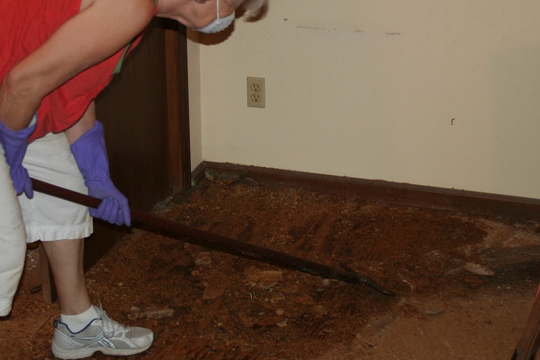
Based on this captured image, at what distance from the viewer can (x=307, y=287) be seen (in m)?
2.47

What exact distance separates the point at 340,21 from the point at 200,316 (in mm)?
1283

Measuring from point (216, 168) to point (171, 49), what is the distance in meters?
0.61

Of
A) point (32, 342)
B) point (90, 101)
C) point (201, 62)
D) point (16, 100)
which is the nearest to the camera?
point (16, 100)

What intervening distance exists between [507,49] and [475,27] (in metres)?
0.14

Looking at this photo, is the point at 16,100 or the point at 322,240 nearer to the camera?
the point at 16,100

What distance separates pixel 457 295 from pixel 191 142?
1.32 metres

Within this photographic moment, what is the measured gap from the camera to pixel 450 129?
9.73ft

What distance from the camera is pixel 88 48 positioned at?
1.48 metres

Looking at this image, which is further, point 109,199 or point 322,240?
point 322,240

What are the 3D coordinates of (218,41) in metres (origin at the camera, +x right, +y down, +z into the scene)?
(-0.21, -0.56, 3.13)

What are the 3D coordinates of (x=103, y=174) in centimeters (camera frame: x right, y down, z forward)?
(-43, -2, 201)

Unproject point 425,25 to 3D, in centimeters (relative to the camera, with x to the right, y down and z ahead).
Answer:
(58, -58, 285)

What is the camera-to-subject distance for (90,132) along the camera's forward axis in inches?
77.4

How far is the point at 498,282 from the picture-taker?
2.52 meters

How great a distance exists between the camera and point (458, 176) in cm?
302

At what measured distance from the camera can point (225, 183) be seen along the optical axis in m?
3.32

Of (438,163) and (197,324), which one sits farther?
(438,163)

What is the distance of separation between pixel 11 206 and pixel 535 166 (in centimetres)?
199

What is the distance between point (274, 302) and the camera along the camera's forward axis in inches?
94.1

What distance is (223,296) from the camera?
2425 mm

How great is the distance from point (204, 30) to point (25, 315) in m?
1.08

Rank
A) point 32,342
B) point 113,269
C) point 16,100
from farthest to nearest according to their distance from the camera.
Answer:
point 113,269 → point 32,342 → point 16,100
